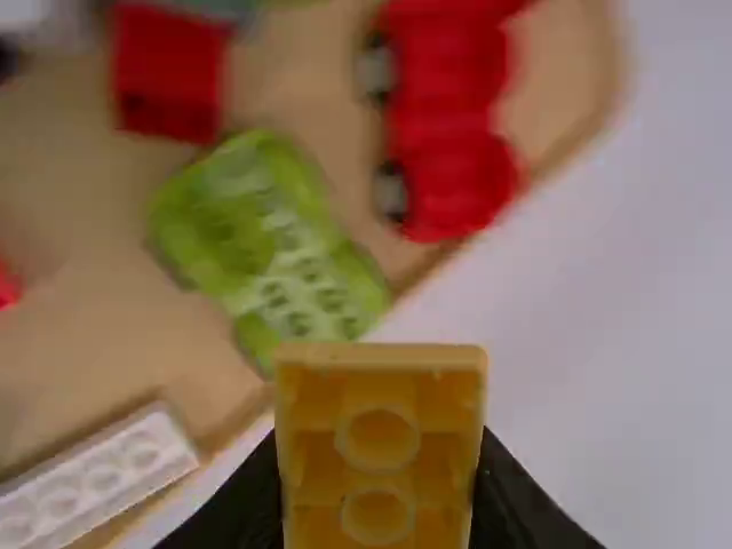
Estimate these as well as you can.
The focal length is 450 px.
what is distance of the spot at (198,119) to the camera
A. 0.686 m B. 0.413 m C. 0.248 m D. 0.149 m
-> D
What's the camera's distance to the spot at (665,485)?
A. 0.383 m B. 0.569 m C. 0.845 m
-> A
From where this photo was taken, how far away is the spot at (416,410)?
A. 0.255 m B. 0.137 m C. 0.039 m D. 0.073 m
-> D
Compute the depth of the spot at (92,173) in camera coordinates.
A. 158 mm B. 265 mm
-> A
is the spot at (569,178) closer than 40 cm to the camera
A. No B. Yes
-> B
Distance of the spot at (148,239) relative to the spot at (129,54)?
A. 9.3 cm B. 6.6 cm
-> B
